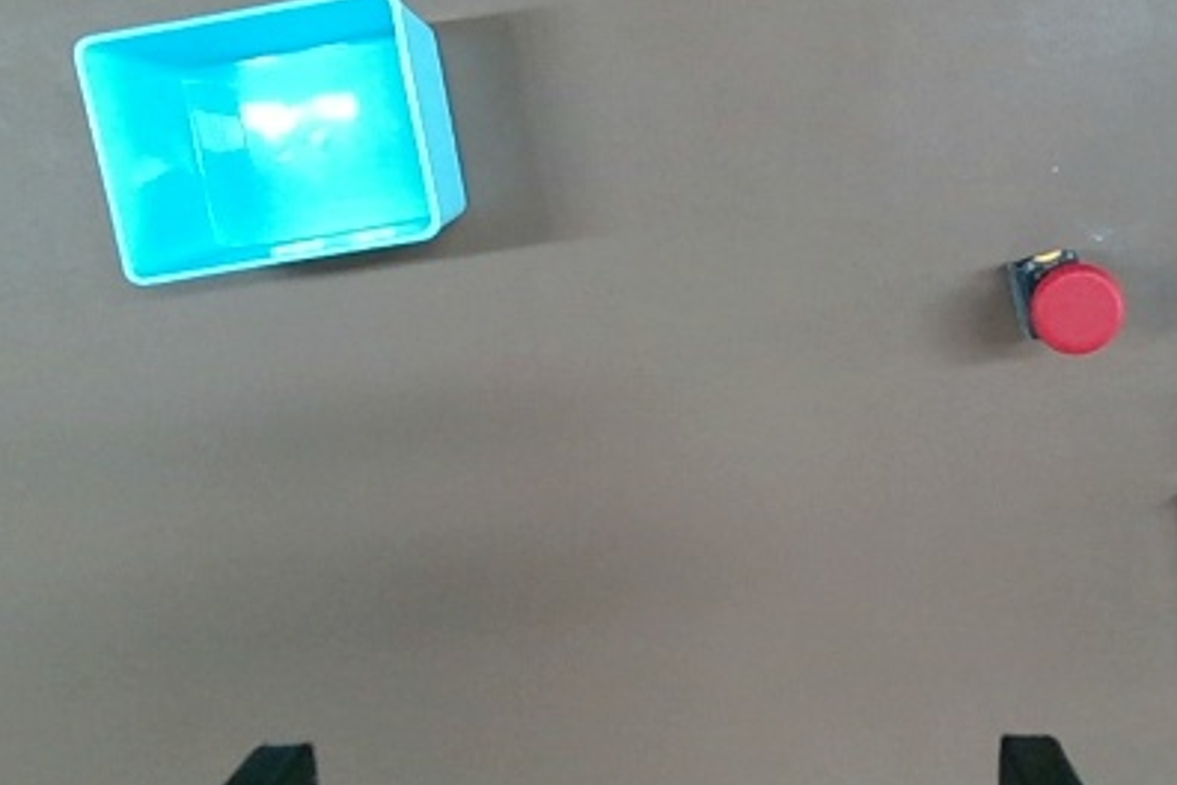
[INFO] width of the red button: 0.04 meters.
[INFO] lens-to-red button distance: 0.48 meters.
